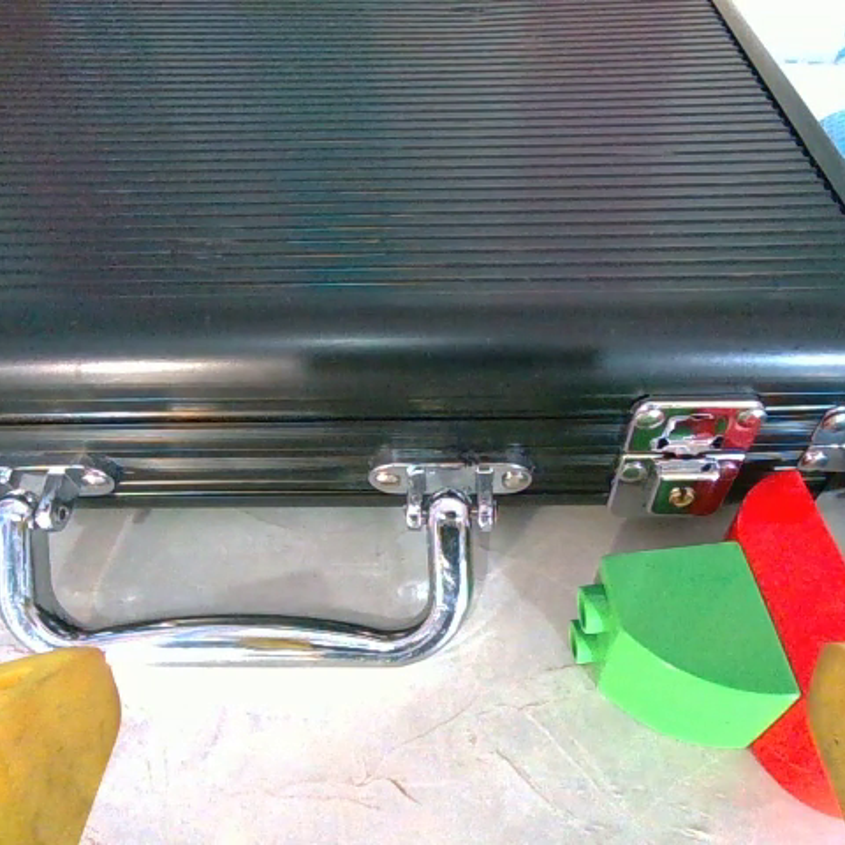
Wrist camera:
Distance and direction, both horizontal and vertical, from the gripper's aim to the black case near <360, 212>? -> Left 0.9 inches, up 1.8 inches.
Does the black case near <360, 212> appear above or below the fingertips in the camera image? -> Above.
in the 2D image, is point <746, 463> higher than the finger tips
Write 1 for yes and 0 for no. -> 1.
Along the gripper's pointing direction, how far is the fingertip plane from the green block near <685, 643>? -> 1.1 inches.
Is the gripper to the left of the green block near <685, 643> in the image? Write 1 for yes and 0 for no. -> 1
